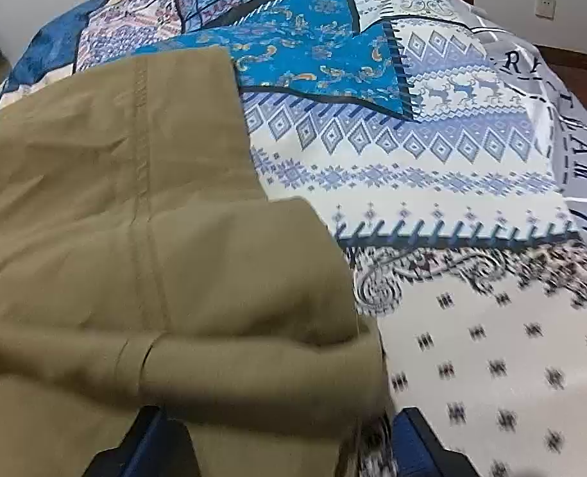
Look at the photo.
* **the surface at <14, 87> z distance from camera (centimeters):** 50.1
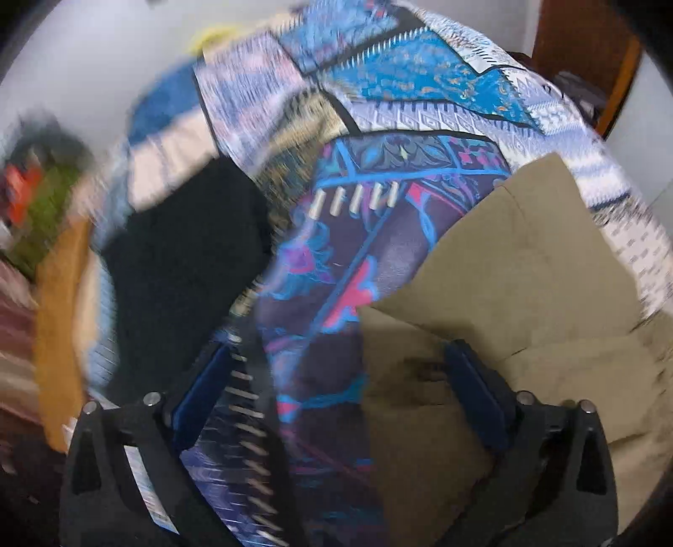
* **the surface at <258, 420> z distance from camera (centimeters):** 10.1
